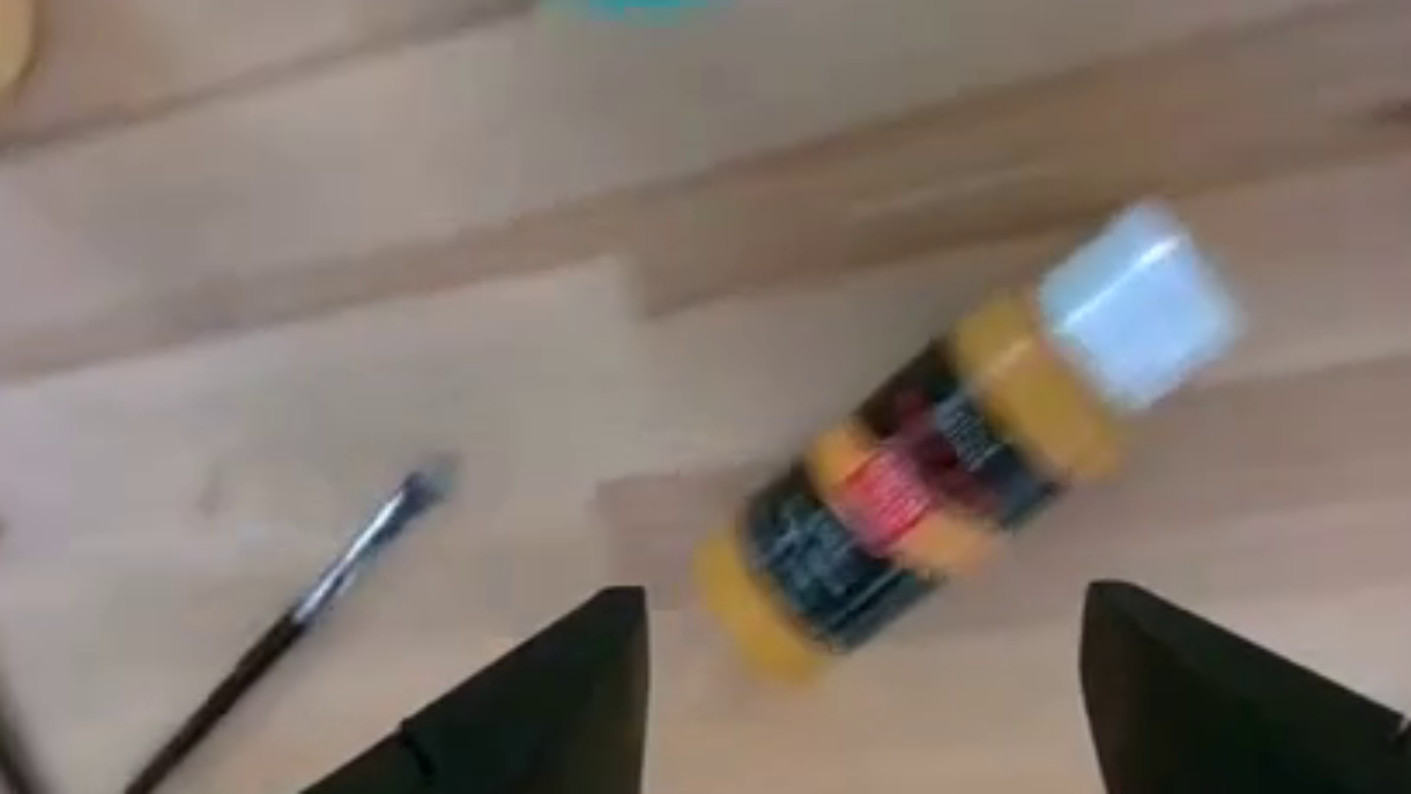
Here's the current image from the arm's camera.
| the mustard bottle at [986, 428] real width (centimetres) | 3.1 |
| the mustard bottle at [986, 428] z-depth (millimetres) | 175 |
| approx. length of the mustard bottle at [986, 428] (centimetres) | 9.7 |
